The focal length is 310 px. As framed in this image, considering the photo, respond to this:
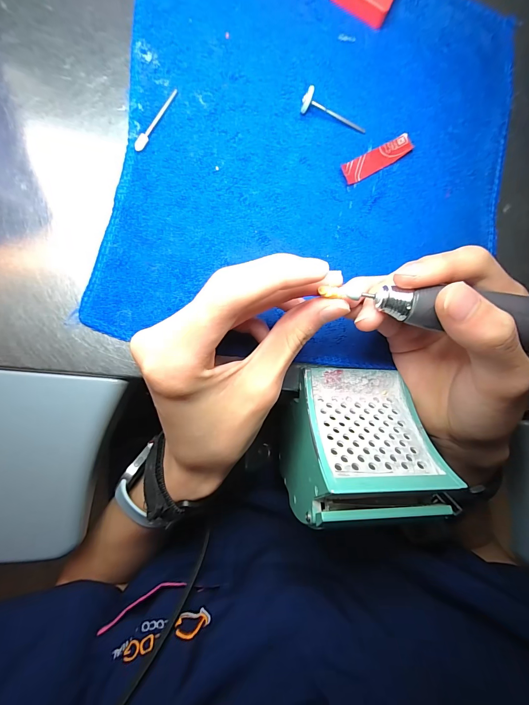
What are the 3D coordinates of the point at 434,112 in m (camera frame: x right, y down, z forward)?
(0.123, -0.174, 0.227)

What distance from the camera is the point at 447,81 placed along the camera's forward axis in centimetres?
22.8

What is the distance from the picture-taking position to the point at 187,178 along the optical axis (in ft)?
0.689

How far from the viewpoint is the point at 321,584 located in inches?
8.81

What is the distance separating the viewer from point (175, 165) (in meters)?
0.209

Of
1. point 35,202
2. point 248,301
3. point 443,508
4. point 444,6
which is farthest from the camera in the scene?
point 444,6

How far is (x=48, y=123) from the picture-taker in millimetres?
202

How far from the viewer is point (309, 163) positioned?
218 millimetres

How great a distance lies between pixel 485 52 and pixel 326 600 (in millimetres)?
412

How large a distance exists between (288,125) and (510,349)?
0.643ft

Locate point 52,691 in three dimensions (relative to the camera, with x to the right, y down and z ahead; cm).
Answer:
(-13.1, 21.0, 19.3)

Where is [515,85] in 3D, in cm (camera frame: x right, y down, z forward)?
(19.0, -20.3, 23.6)

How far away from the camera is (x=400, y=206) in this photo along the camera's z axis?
225mm

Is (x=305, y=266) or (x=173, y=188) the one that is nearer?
(x=305, y=266)

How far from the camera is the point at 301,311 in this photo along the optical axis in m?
0.157

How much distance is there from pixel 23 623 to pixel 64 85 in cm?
38.5

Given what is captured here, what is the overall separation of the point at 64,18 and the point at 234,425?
0.271 meters

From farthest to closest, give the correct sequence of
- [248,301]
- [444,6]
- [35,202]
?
1. [444,6]
2. [35,202]
3. [248,301]

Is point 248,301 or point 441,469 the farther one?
point 441,469

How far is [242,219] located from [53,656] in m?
0.328

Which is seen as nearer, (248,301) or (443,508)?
(248,301)

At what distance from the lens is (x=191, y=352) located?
13.2 centimetres

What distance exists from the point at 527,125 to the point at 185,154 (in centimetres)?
25.6
